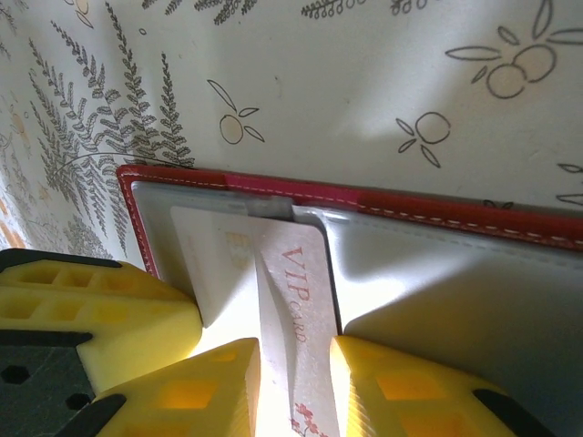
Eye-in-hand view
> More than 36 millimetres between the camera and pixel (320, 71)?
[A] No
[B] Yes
B
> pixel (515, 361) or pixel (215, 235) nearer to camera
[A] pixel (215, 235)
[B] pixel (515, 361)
B
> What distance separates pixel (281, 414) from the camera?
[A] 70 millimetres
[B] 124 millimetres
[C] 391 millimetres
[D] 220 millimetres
B
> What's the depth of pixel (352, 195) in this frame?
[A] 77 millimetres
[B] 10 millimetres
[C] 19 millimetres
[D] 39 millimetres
A
